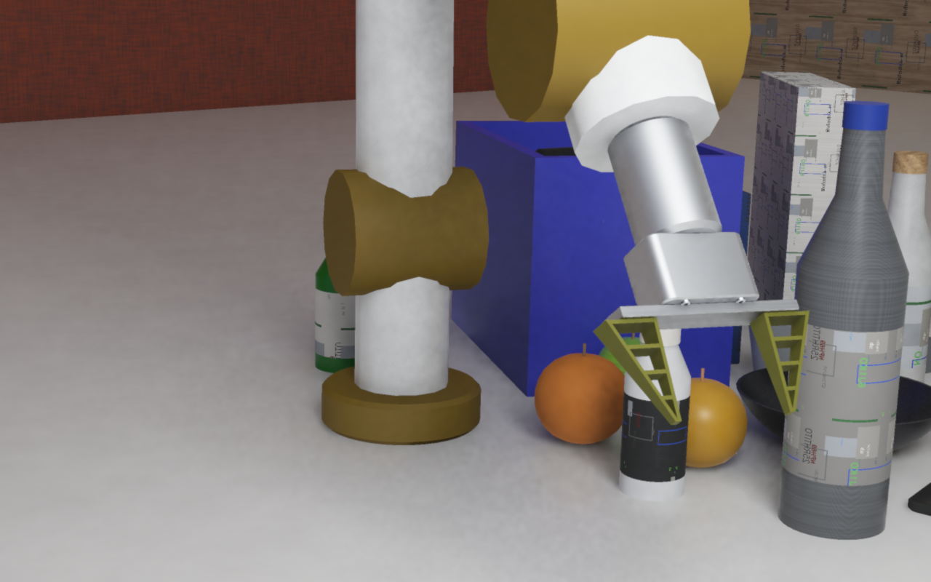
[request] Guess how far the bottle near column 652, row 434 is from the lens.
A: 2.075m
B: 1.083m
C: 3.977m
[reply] B
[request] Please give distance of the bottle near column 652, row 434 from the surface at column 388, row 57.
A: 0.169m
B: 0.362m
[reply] B
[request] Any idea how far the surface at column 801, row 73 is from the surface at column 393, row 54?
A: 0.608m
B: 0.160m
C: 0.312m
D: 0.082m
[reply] A
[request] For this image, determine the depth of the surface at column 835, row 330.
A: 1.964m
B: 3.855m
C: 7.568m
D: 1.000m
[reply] D
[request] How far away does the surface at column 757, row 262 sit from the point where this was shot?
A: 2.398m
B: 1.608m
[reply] B
